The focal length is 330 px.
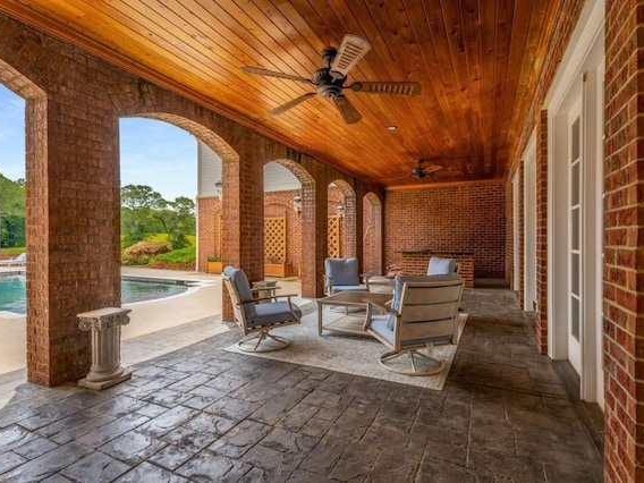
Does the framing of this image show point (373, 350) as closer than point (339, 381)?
No

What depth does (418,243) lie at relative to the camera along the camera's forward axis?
1001 centimetres

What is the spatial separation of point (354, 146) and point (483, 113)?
223cm

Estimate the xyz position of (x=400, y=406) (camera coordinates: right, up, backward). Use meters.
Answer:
(0.56, -1.17, -2.34)

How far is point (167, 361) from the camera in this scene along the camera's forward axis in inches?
129

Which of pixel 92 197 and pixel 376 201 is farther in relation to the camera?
pixel 376 201

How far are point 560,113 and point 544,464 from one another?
269cm

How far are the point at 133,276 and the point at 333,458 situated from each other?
11670mm

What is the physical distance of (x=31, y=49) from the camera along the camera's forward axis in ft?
8.40

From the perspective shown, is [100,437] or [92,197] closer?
[100,437]

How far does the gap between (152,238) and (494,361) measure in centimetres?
1681

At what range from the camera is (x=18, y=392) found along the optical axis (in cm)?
260

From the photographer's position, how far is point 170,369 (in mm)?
3086

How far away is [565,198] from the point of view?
2.91 meters

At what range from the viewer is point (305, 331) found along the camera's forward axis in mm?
4343

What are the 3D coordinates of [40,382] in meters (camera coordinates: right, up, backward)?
(-2.28, -1.15, -2.75)

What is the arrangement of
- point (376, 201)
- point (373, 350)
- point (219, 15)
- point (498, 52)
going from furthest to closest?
point (376, 201), point (373, 350), point (498, 52), point (219, 15)

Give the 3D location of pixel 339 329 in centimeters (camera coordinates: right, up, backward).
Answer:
(22, -108, -407)

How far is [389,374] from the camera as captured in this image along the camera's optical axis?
2.90m

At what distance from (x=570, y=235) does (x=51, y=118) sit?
14.4ft

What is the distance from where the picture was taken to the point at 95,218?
9.88ft

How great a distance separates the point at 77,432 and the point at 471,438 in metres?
2.39

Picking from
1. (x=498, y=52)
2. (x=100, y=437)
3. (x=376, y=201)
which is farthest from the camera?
(x=376, y=201)
